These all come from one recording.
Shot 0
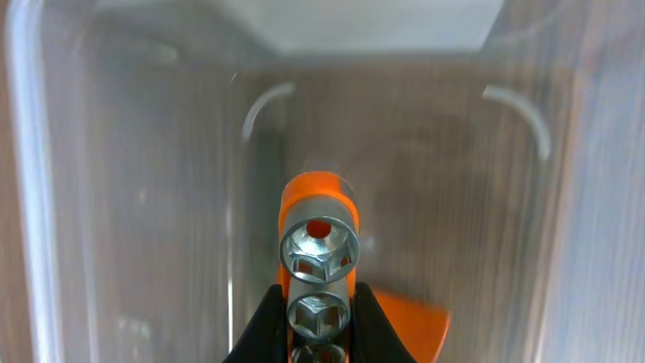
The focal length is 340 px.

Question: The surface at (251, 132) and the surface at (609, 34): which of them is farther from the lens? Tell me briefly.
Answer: The surface at (251, 132) is farther.

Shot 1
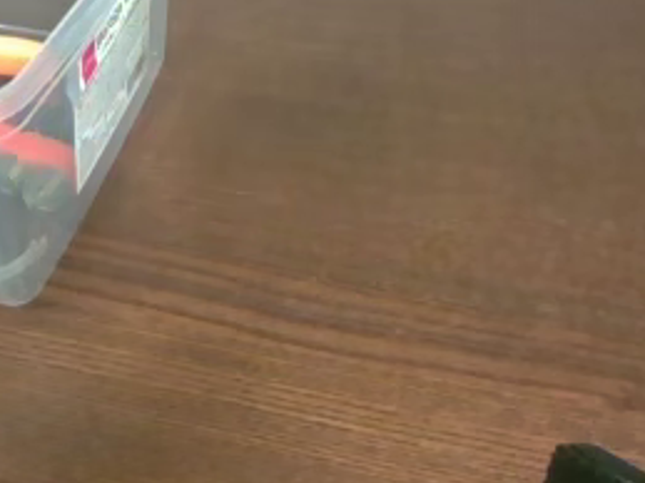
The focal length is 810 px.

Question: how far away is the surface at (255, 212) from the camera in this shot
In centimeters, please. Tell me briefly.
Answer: That's 32.0 cm.

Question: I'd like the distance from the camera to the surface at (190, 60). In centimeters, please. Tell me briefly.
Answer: Estimated at 38.5 cm.

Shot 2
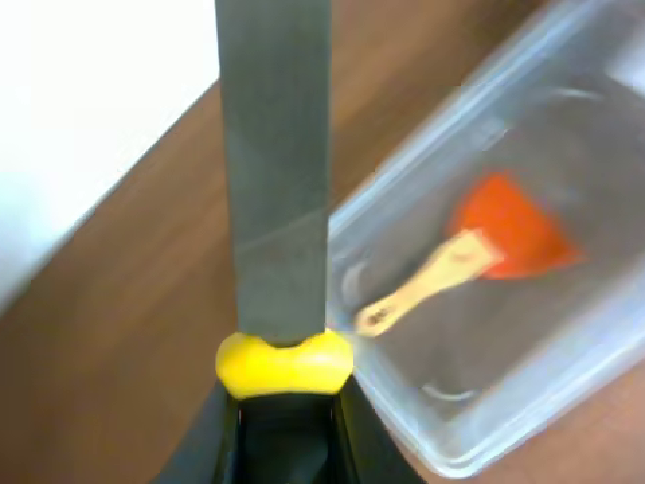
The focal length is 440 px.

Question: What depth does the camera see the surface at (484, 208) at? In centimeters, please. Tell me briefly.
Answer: It's 39.4 cm away.

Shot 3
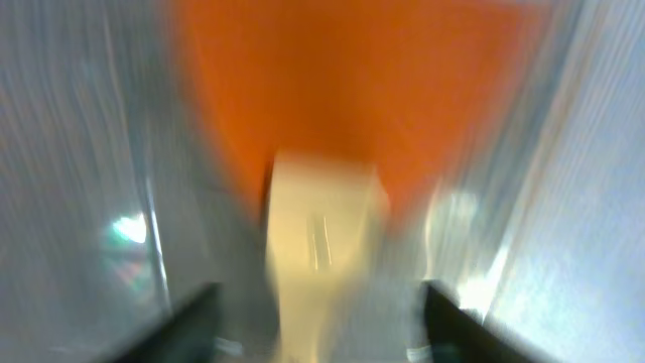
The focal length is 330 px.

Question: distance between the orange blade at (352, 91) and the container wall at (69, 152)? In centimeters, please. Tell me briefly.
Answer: I get 11.5 cm.

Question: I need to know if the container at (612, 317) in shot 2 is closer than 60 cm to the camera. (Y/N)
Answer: Y

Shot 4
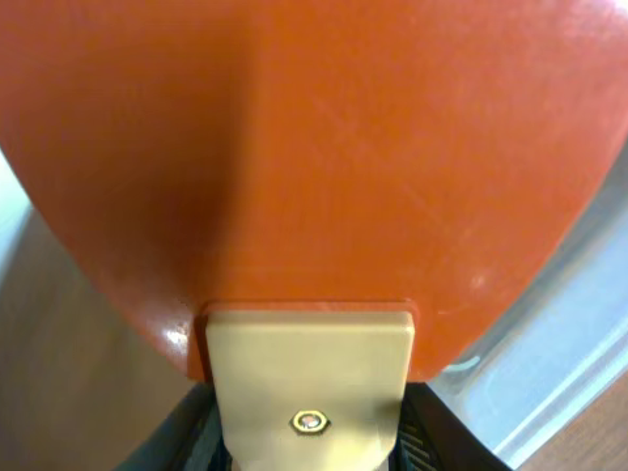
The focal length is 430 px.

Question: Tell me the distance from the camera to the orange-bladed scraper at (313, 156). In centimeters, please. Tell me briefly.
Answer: 6.1 cm or so.

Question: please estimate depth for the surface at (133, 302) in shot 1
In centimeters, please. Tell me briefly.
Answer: Close to 28.3 cm.

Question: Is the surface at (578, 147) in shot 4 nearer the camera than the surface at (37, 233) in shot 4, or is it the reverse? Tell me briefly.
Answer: The surface at (578, 147) in shot 4 is in front.

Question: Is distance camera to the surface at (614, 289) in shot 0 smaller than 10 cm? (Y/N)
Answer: N

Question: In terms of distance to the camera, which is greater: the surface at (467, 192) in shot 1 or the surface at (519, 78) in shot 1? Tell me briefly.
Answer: I think the surface at (519, 78) in shot 1.

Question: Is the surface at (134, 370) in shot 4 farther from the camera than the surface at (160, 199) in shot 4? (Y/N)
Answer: Y

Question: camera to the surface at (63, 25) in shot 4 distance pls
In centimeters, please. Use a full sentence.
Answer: The camera is 5.5 cm from the surface at (63, 25) in shot 4.

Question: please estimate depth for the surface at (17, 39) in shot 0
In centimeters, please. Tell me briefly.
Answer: Around 23.9 cm.

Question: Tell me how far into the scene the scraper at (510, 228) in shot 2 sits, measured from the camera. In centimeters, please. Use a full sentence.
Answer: The camera is 38.6 cm from the scraper at (510, 228) in shot 2.

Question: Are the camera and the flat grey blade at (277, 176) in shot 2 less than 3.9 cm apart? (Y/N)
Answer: N

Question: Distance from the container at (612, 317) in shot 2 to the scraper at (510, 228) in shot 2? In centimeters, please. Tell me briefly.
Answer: Straight line: 10.0 cm.

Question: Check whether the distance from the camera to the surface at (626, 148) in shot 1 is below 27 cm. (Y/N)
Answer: N

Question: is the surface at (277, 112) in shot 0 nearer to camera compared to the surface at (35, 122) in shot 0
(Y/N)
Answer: Y

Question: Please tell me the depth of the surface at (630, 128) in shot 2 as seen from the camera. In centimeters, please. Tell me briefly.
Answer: The depth is 37.6 cm.

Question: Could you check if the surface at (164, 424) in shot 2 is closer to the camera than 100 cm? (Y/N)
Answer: Y

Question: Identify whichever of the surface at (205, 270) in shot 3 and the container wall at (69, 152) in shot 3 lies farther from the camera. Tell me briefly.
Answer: Probably the surface at (205, 270) in shot 3.

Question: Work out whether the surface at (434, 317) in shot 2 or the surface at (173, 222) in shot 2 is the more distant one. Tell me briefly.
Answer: The surface at (173, 222) in shot 2 is further away.

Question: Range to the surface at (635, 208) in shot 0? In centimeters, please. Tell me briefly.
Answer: Somewhere near 14.1 cm.

